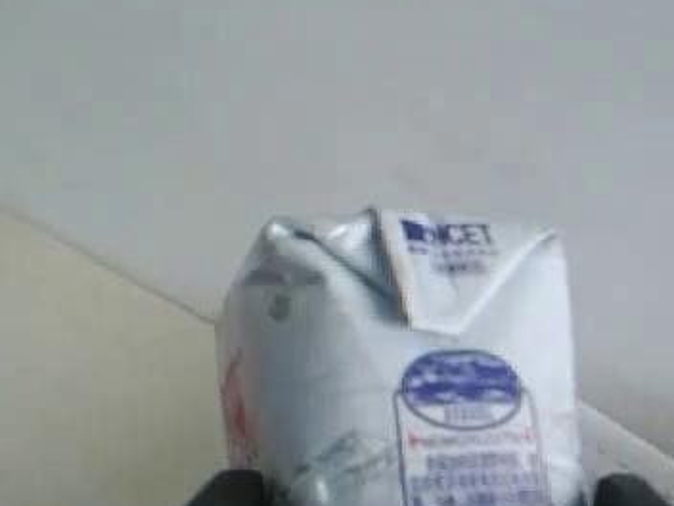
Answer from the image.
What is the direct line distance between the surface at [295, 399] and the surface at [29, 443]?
about 32.9 centimeters
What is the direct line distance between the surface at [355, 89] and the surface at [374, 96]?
about 0.9 centimeters
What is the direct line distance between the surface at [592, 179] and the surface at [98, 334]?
about 24.7 centimeters
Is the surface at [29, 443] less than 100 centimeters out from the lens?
yes
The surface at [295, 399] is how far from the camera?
about 10.5 centimeters
